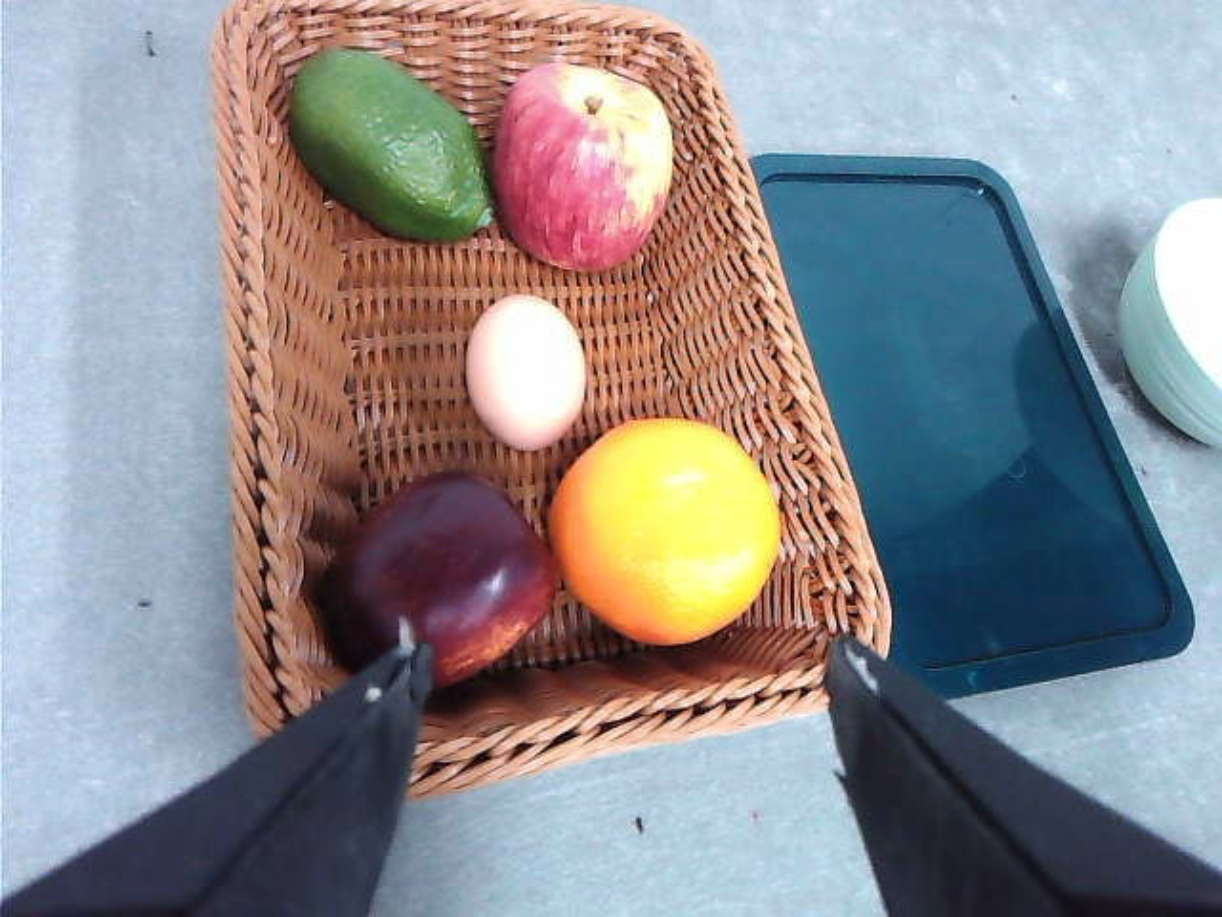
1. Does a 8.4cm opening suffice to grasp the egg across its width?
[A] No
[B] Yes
[B] Yes
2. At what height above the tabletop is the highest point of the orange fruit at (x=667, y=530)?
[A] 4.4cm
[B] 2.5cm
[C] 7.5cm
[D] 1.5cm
[C] 7.5cm
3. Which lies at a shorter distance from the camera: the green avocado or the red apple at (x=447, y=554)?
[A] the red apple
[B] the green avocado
[A] the red apple
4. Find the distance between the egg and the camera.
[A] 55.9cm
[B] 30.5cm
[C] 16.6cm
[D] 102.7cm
[B] 30.5cm
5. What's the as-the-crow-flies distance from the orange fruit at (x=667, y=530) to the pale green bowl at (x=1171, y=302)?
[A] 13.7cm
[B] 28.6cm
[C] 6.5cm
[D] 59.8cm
[B] 28.6cm
